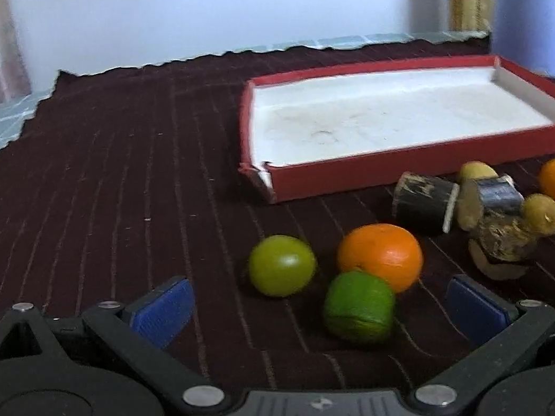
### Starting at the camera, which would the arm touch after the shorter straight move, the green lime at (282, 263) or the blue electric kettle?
the green lime

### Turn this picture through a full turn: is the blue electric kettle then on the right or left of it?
right

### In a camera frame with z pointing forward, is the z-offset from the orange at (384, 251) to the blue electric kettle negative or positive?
positive

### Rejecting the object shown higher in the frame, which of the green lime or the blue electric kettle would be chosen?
the green lime

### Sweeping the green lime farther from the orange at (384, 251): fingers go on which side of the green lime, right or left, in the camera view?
right

